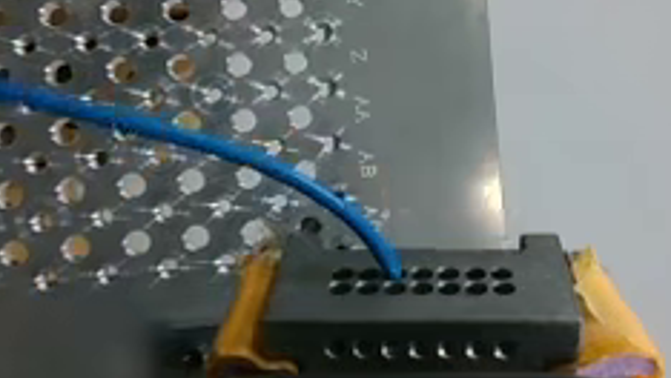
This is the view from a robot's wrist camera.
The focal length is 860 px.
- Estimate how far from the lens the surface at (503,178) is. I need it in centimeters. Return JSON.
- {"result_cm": 33.4}
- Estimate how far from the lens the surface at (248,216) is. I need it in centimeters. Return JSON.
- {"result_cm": 30.9}
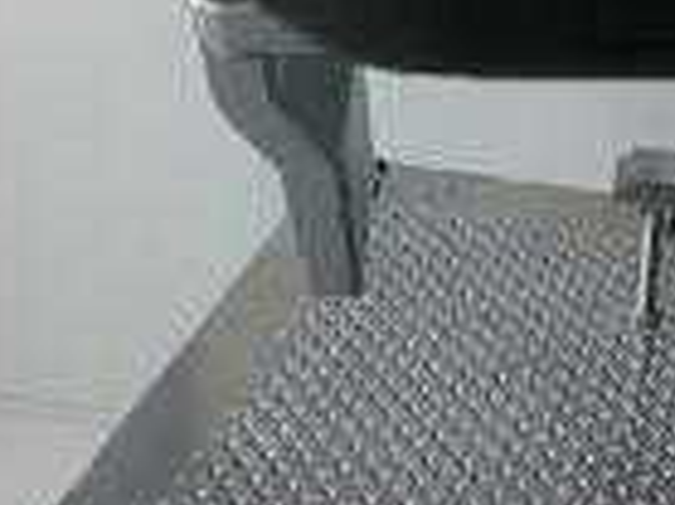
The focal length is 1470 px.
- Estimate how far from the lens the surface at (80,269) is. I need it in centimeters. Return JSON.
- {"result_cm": 182.7}
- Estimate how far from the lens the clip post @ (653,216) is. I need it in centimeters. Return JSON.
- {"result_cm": 82.6}
